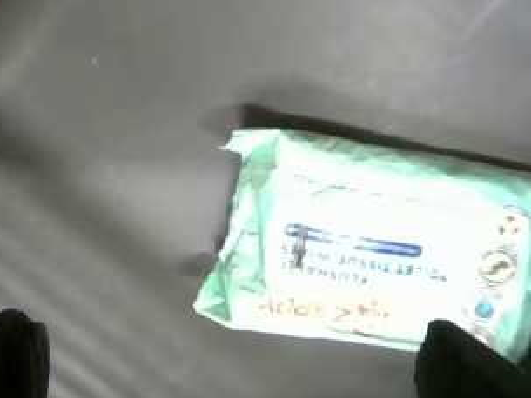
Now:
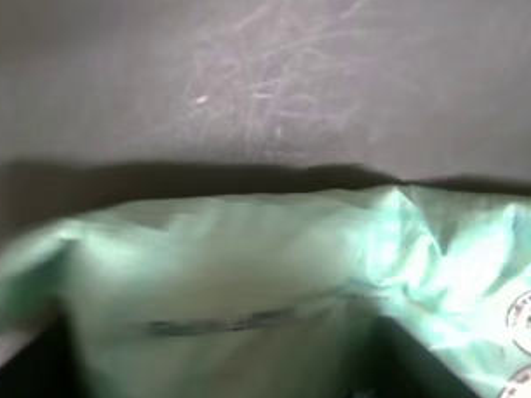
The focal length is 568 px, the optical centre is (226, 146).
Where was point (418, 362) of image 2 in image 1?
on the gripper
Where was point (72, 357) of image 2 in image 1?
on the gripper
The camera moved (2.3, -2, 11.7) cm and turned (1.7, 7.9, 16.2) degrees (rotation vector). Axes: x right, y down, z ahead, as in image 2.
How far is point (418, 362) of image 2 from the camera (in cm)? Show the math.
In image 1: it moves with the camera, so can't triangulate
Depth by eye ≈ 7.5 cm
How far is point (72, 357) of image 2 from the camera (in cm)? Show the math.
In image 1: it moves with the camera, so can't triangulate
Depth by eye ≈ 8.3 cm
